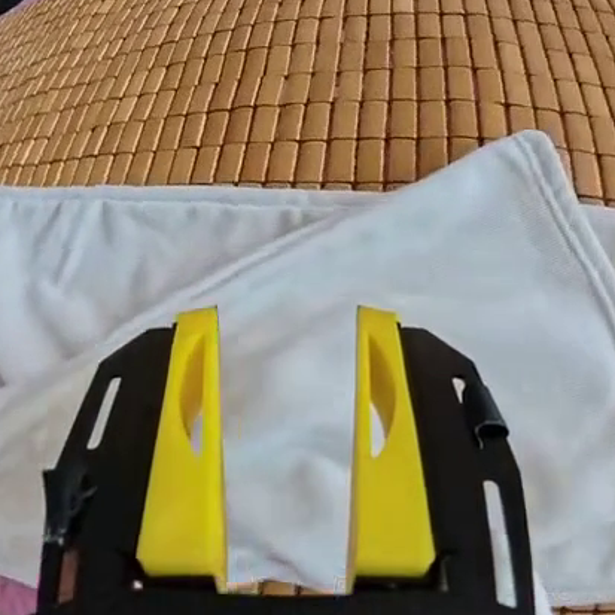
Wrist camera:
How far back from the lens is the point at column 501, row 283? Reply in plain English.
Somewhere near 236 mm.

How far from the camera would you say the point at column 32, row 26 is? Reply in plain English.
Roughly 512 mm from the viewpoint.

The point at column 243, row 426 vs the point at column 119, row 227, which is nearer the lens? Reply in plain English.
The point at column 243, row 426, it seems.

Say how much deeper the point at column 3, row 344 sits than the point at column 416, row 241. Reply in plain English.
About 44 mm.

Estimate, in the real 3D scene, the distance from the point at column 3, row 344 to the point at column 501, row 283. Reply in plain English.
Approximately 383 mm.

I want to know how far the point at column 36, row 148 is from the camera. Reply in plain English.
Roughly 390 mm from the viewpoint.

